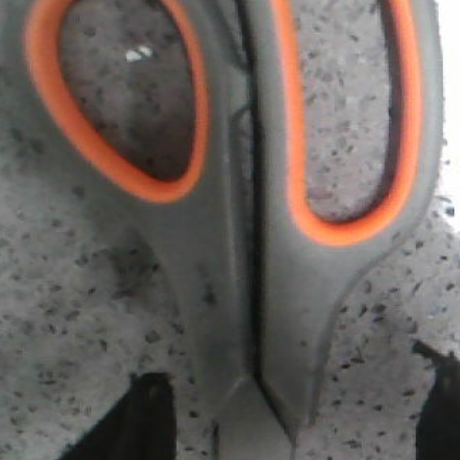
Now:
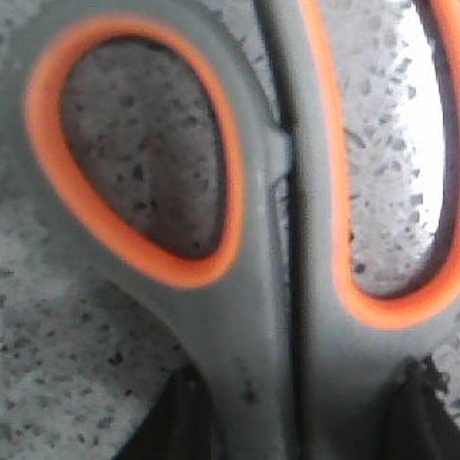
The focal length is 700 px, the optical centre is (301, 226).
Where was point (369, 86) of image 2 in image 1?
[317, 29]
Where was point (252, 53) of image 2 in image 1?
out of view
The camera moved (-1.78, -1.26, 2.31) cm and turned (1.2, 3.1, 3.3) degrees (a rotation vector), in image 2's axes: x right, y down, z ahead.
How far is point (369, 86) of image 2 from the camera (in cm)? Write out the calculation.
Same point in image 1: (317, 29)
Lens distortion: small
Corrected for the turn = (317, 29) rotated by (-1.2, -3.1, -3.3) degrees = (268, 45)
Disparity in x = 268 - 369 = -101 px
Pixels from centre = 268 - 301 = -33 px
Depth = (focal length * move right - pixels from centre * move ahead) / disparity = (700 * (-1.78) - (-33) * 2.31) / (-101) = (-1246 - (-76.23)) / (-101) = -1169.77 / (-101) = 11.6 cm
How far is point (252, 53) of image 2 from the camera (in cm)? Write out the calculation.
Same point in image 1: out of view, so can't triangulate
Depth ≈ 11.4 cm
